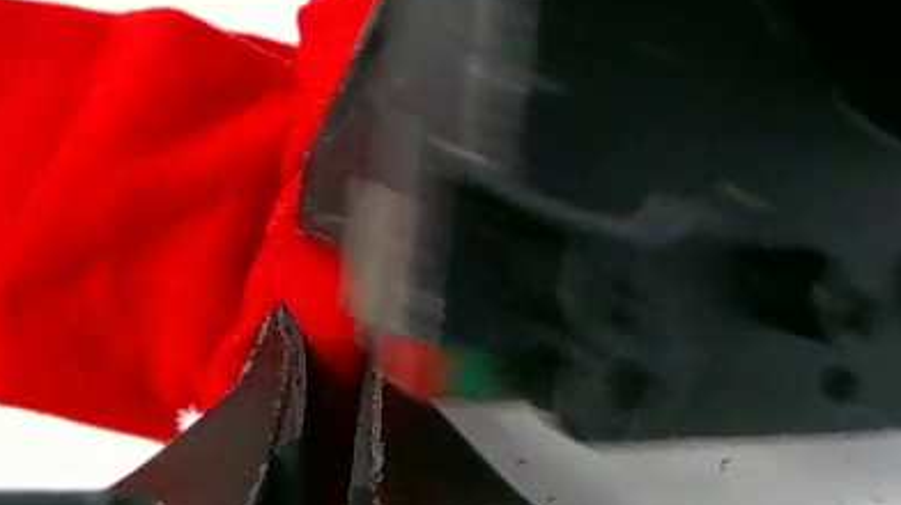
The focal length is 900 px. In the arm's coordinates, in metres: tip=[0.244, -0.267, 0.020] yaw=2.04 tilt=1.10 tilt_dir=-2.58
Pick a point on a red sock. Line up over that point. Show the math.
Red sock: pixel (10, 200)
Where the gripper would land: (368, 345)
Error right in the image ≈ -0.071 m
Error up in the image ≈ 0.027 m
Image right, in the arm's axes = (cos(yaw), sin(yaw)) = (cos(2.04), sin(2.04)) = (-0.452, 0.892)
Image up, in the arm's axes = (-sin(yaw), cos(yaw)) = (-0.892, -0.452)
Move = error right · image right + error up · image up = -0.071 · (-0.452, 0.892) + 0.027 · (-0.892, -0.452) = (0.008, -0.076) m
New position = tip + move = (0.244, -0.267) + (0.008, -0.076) = (0.252, -0.343) m
Length of the move = √(0.008² + (-0.076)²) = 0.076 m
Lined up before moving (within 0.02 m)? 0.076 ≥ 0.02, so no
